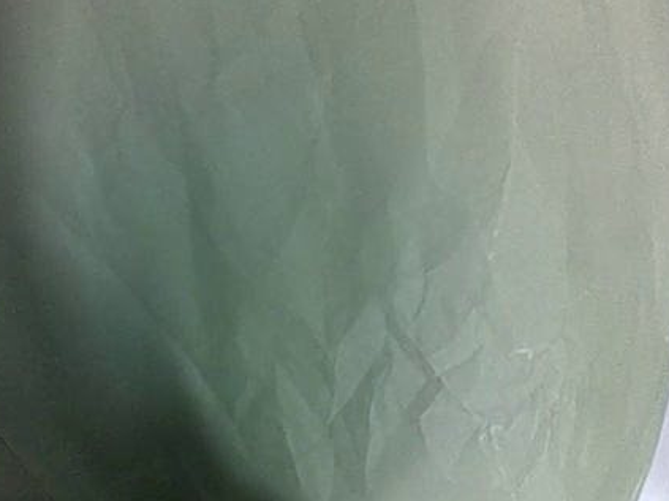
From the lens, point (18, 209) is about 6.8 cm away.
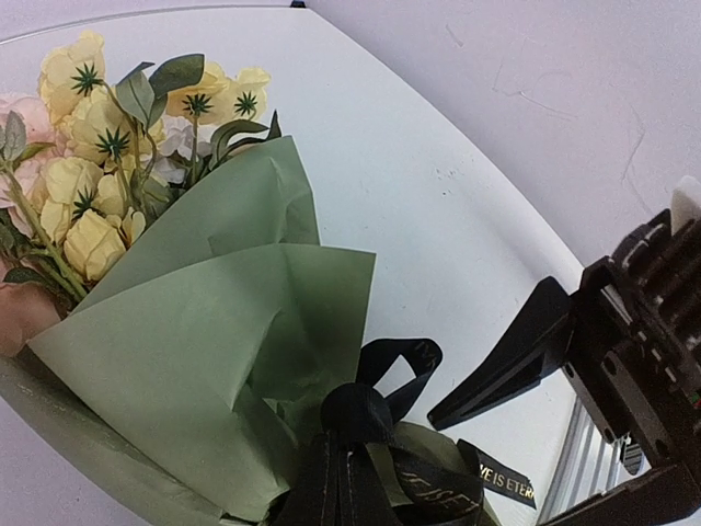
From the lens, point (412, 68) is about 57.3 cm away.
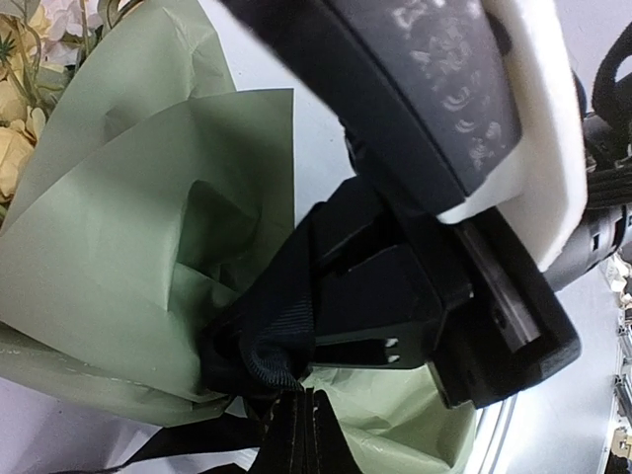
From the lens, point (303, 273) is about 9.6 cm away.
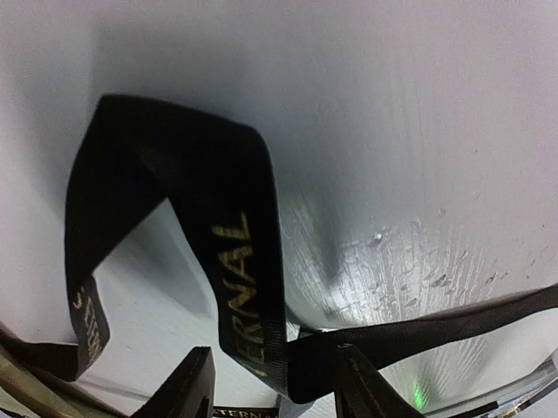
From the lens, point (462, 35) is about 4.4 cm away.
